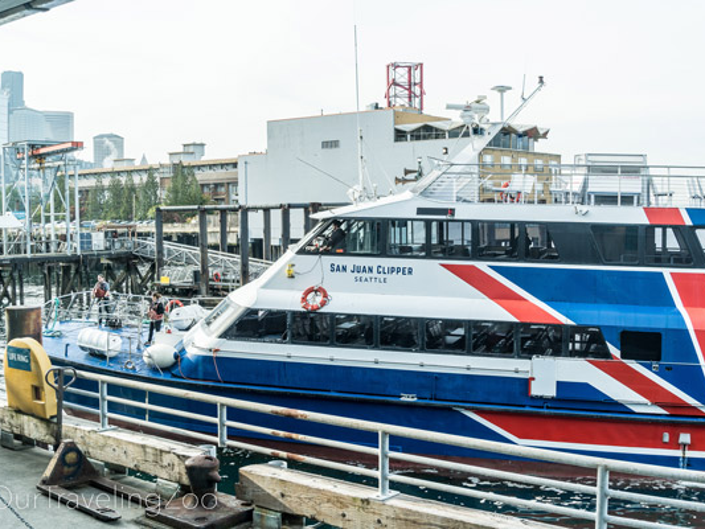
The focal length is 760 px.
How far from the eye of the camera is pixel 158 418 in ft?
49.3

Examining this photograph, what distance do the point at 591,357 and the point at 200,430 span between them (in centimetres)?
742

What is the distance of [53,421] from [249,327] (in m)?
5.71

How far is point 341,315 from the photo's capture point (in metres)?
13.6

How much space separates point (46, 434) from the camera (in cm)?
851

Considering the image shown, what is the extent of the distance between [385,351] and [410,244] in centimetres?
198

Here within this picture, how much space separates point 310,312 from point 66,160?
35907mm

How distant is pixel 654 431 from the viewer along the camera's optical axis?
12.4 metres

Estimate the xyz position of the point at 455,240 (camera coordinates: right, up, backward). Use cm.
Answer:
(184, 44, -1354)

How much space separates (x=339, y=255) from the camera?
13893 millimetres

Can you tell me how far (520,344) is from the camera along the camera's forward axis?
12.9 metres

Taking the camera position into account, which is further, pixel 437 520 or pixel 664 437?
pixel 664 437

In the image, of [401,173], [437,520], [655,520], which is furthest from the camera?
[401,173]

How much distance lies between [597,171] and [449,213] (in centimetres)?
310

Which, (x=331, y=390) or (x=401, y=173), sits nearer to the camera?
(x=331, y=390)

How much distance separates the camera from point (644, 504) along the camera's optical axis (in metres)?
12.4

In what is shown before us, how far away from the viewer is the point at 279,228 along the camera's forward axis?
66927 mm

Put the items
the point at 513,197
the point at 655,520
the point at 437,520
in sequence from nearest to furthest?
the point at 437,520 < the point at 655,520 < the point at 513,197

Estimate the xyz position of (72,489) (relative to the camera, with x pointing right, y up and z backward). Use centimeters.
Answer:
(-286, -230, -777)

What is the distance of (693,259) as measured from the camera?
42.2ft

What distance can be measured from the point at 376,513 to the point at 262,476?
120 cm

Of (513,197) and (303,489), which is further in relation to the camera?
(513,197)

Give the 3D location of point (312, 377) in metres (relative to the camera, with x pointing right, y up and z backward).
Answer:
(-0.71, -2.02, -13.59)
